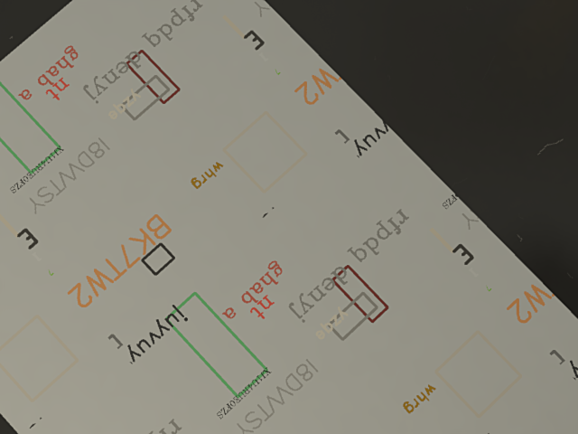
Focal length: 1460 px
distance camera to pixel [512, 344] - 63.3 cm
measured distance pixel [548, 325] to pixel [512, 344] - 1.8 cm
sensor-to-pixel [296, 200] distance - 64.6 cm
